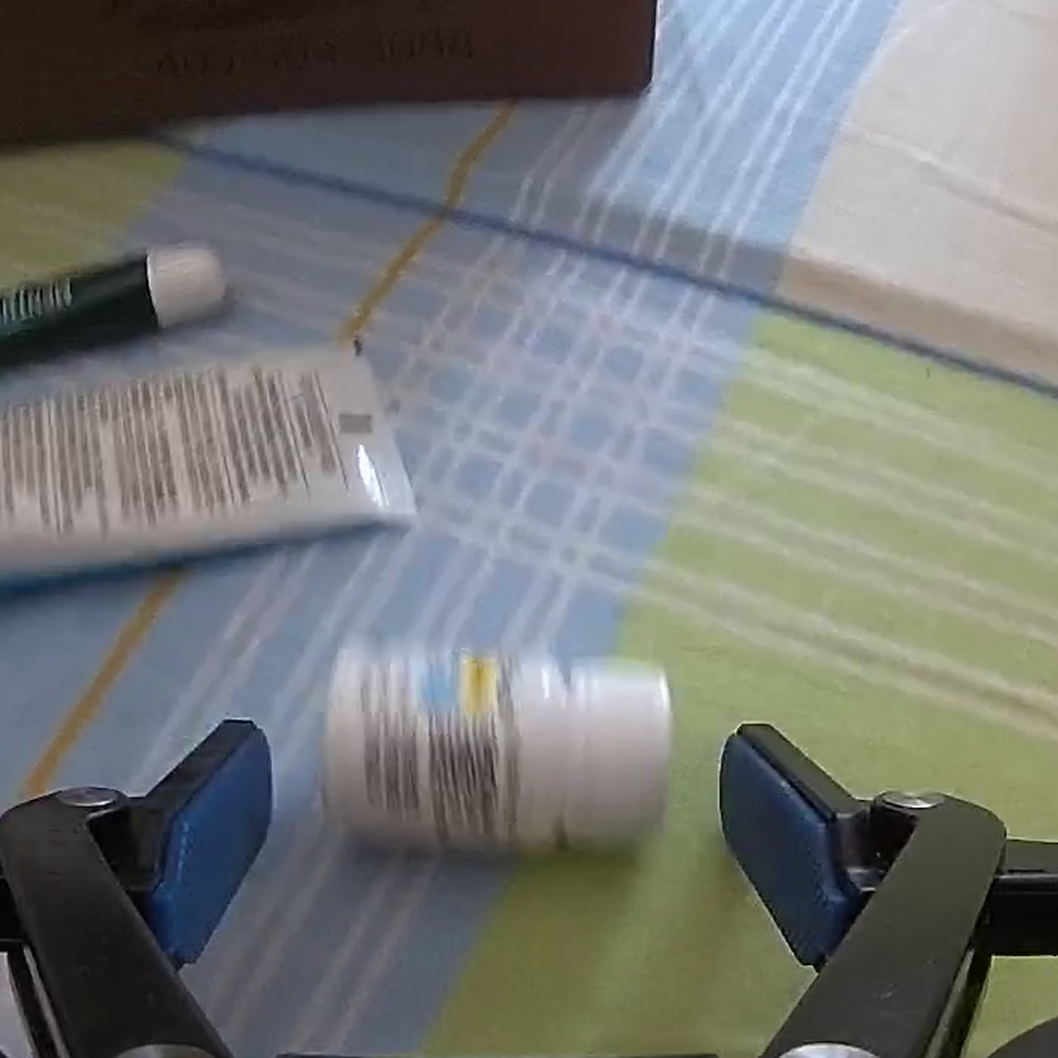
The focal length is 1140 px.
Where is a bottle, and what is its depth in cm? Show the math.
Pixel: (442, 750)
Endpoints: (323, 744), (669, 759)
Size in pixels = √((669 − 323)² + (759 − 744)²) = 346 px
Physical size ≈ 4.1 cm
Depth = focal length × physical size / size in pixels = 1140 × 4.1 / 346 = 13.5 cm
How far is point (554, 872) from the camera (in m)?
0.17
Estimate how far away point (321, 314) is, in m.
0.24
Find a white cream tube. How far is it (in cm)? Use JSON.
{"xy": [266, 448], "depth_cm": 20.8}
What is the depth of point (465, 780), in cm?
13.0
